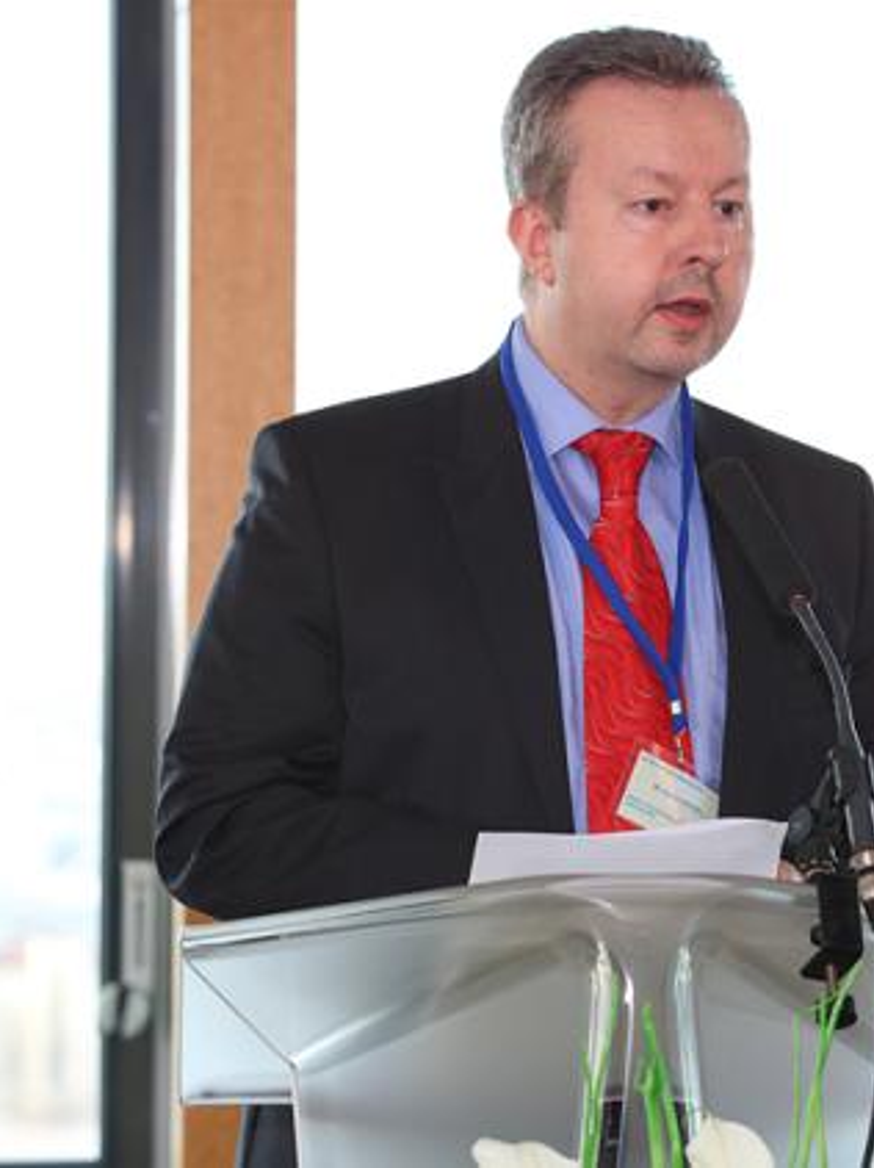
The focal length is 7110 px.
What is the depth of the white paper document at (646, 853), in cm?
411.5
